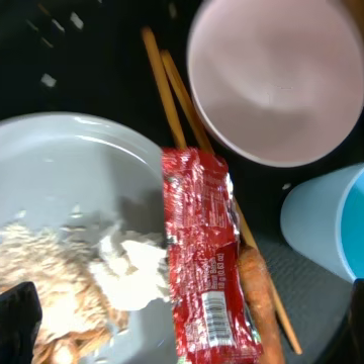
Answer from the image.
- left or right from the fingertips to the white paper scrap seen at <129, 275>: Left.
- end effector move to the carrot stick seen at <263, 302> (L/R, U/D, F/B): 1.8 in to the right; 3.8 in down; 3.6 in forward.
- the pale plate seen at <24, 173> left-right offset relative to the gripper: 4.3 in to the left.
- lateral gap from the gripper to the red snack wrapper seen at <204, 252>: 0.2 in to the right.
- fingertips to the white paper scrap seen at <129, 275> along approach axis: 3.6 in.
